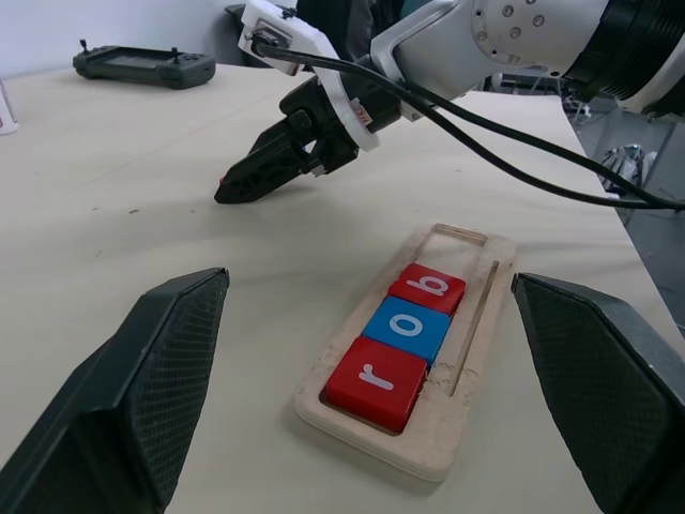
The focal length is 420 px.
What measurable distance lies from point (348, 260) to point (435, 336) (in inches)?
3.31

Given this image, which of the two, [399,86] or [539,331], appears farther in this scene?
[399,86]

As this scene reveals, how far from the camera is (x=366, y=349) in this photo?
0.582 ft

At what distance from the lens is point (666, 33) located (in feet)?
0.642

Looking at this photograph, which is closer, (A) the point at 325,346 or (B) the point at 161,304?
(B) the point at 161,304

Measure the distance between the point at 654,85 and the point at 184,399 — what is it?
25.3cm

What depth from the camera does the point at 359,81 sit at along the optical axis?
0.803 feet

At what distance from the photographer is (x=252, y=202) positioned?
1.012 ft

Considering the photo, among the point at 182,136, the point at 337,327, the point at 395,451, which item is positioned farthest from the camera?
the point at 182,136

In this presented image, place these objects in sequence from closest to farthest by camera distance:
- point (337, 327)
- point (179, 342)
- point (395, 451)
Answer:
point (179, 342)
point (395, 451)
point (337, 327)

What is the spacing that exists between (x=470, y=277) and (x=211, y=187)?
0.205 meters

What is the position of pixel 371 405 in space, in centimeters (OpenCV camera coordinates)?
(1.1, 5.3, 15.4)

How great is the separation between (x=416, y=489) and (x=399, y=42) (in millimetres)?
218

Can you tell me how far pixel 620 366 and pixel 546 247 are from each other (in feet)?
0.745

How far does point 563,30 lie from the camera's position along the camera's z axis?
0.667ft

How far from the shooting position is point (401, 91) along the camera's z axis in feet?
0.746

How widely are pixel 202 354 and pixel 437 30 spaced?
21.1cm

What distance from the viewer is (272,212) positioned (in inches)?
11.68

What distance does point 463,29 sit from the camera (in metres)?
0.218

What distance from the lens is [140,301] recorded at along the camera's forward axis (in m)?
0.074

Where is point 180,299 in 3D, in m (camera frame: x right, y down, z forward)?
(-0.029, 0.007, 0.075)

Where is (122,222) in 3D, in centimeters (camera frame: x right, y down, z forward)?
(-14.6, -2.5, 27.9)

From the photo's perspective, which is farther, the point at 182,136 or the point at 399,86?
the point at 182,136
